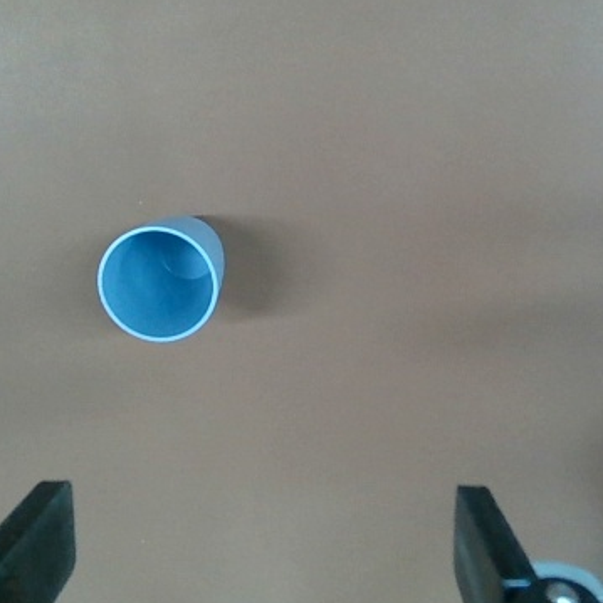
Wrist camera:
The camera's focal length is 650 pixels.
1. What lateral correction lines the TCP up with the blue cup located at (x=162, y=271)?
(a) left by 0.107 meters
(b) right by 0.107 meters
(a) left by 0.107 meters
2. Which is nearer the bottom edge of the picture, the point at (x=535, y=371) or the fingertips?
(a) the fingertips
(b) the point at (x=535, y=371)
(a) the fingertips
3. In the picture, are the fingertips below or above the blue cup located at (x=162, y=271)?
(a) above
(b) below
(b) below
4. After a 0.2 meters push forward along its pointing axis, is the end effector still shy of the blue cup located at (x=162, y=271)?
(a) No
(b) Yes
(b) Yes
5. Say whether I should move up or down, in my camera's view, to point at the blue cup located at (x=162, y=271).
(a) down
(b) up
(b) up
